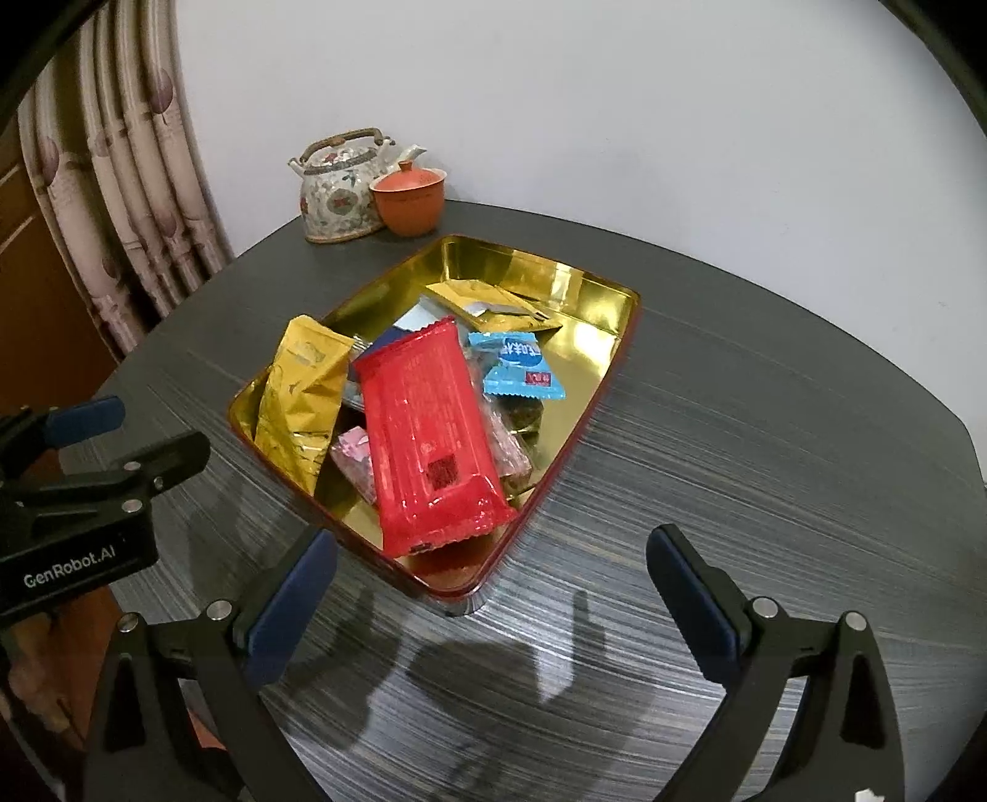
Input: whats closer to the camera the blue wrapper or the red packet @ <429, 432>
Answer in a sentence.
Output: Of the blue wrapper and the red packet @ <429, 432>, the lower depth value goes to the red packet.
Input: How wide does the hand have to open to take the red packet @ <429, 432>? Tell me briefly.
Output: In reality, the red packet @ <429, 432> is 6 centimetres wide.
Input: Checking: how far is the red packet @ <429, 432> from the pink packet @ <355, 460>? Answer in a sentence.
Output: The estimated distance from the pink packet @ <355, 460> to the red packet @ <429, 432> is 5 centimetres.
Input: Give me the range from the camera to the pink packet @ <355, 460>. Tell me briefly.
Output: The depth of the pink packet @ <355, 460> is 19 centimetres.
